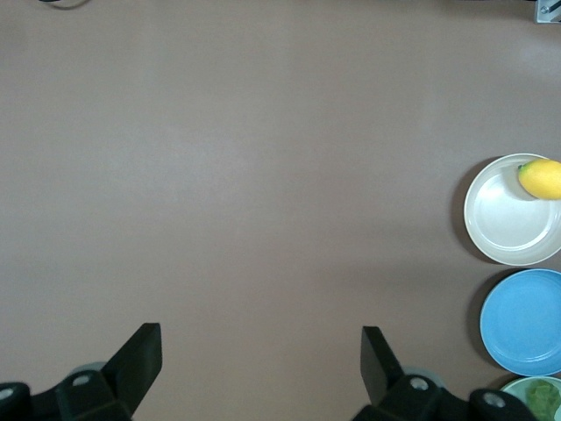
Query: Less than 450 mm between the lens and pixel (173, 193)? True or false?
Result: False
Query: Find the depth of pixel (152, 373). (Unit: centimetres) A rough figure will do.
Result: 14 cm
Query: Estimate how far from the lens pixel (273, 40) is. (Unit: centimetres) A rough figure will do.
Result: 61 cm
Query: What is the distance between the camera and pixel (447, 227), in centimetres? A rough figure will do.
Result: 62 cm
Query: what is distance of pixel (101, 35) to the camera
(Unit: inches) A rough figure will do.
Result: 24 in
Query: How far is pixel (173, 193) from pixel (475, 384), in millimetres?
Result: 671 mm
